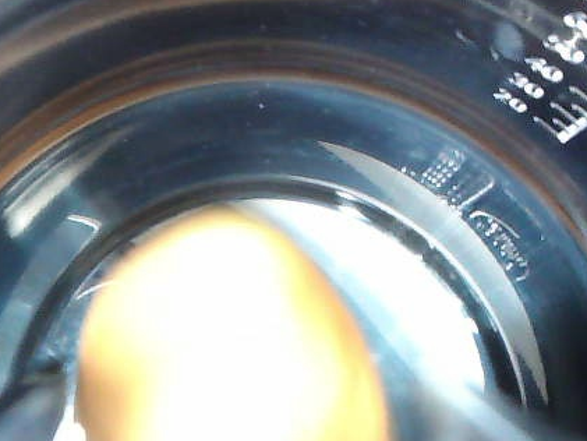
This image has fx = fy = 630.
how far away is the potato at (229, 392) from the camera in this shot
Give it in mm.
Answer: 96
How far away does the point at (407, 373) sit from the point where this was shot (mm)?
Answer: 162
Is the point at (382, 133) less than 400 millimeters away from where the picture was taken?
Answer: yes
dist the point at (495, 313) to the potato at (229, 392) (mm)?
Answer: 90
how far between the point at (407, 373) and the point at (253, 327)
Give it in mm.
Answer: 75
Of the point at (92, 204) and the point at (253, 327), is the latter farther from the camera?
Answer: no
